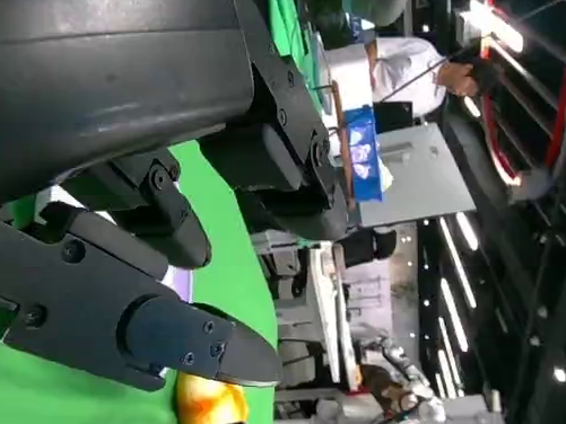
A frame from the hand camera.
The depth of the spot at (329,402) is 2.65 meters.
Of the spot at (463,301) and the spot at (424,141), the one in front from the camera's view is the spot at (424,141).
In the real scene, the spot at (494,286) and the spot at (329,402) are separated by 3.73 meters, point to point.
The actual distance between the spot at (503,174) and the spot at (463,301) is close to 1.75 meters.
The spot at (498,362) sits 5.51 meters from the camera.
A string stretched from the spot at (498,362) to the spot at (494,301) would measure 0.75 meters.
